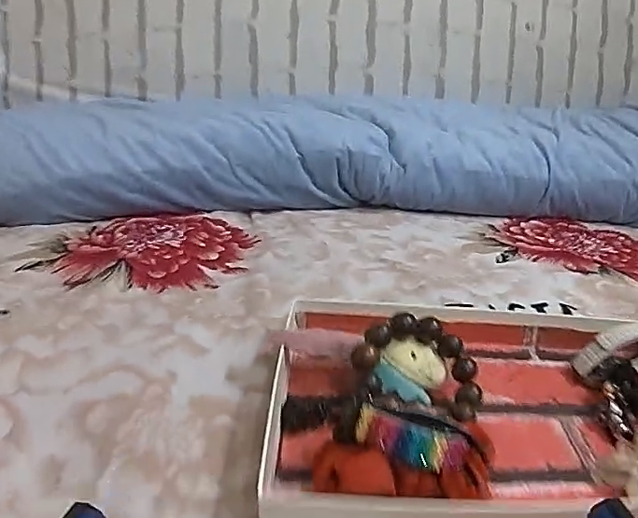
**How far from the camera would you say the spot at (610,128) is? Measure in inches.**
37.1 in

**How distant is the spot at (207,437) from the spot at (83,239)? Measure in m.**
0.488 m

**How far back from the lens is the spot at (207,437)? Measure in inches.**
13.9 in

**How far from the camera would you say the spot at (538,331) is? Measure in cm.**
47.7 cm

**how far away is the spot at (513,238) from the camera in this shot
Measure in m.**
0.780 m

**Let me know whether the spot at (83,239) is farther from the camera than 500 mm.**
Yes

